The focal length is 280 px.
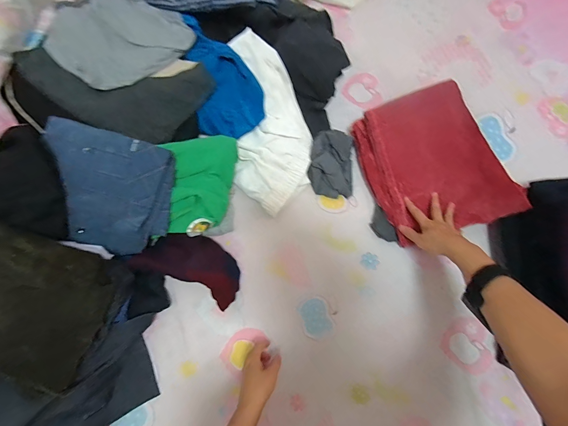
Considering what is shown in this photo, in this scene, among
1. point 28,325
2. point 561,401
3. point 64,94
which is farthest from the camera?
point 64,94

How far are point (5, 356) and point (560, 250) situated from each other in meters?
0.936

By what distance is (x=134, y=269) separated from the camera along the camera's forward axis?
557 mm

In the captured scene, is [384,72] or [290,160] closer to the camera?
[290,160]

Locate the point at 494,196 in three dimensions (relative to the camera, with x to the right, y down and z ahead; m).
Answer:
(0.417, -0.032, 0.557)

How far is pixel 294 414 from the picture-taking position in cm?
54.1

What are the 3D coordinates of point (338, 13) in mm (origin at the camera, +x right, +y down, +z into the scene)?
(152, -553, 779)

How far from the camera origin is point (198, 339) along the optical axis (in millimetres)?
583

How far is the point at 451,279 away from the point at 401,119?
0.357 meters

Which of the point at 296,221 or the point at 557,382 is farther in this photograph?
the point at 296,221

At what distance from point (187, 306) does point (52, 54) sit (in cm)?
55.2

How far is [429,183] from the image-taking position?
59.9cm

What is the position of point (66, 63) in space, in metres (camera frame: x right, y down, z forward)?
(-0.410, -0.281, 0.528)

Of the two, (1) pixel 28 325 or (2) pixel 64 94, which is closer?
(1) pixel 28 325

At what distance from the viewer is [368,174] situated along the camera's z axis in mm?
620

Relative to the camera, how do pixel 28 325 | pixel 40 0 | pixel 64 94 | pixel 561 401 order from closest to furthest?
pixel 561 401, pixel 28 325, pixel 64 94, pixel 40 0

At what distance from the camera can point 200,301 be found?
0.600 metres

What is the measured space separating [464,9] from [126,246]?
105.4 centimetres

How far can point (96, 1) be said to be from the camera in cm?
58.1

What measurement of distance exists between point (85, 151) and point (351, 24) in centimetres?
73.1

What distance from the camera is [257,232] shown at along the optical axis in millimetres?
628

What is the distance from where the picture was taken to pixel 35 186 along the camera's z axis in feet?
1.632

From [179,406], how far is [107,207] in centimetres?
41.0
